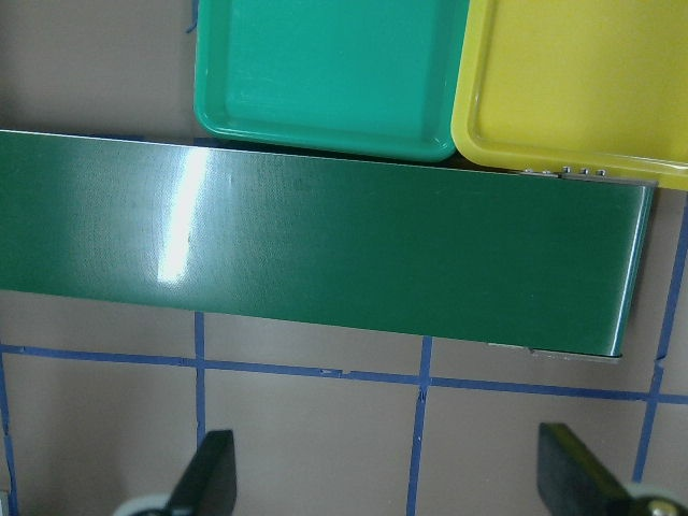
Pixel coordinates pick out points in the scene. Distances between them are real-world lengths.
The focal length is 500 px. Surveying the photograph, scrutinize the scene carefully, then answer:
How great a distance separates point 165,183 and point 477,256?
0.280 meters

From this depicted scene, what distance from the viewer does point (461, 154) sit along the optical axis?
0.476 meters

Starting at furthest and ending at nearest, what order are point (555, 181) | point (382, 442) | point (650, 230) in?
point (382, 442)
point (650, 230)
point (555, 181)

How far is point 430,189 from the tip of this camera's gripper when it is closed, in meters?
0.294

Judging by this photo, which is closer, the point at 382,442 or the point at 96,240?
the point at 96,240

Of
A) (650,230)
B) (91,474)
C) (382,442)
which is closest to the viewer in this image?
(650,230)

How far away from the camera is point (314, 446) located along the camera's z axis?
56.3 centimetres

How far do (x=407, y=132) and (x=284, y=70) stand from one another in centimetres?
13.3

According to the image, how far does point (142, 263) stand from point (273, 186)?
0.464 feet

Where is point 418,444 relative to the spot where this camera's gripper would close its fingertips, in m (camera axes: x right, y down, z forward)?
(0.068, 0.148, 0.392)

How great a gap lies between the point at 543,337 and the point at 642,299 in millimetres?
141

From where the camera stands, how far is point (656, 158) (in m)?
0.468

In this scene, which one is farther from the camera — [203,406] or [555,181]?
[203,406]

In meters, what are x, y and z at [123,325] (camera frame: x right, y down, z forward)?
(-0.246, 0.074, 0.551)

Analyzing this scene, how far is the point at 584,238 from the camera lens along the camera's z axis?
1.382ft

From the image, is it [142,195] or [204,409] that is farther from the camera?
[204,409]

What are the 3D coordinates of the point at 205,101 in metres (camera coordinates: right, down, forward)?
(-0.133, -0.149, 0.474)

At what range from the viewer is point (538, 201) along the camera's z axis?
41.9 centimetres

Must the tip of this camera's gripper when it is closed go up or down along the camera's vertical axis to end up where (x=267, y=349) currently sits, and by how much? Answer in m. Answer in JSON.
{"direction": "down", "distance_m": 0.042}

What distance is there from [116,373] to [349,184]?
1.158 feet

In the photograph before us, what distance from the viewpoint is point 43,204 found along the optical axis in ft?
1.482

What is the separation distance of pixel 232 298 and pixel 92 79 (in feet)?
0.874

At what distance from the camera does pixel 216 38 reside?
0.470 metres

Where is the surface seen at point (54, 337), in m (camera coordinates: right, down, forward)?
(-0.328, 0.089, 0.561)

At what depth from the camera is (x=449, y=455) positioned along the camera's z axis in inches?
21.73

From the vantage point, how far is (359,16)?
465 mm

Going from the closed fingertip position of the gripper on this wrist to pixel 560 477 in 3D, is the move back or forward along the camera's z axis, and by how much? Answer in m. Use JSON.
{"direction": "back", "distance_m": 0.030}
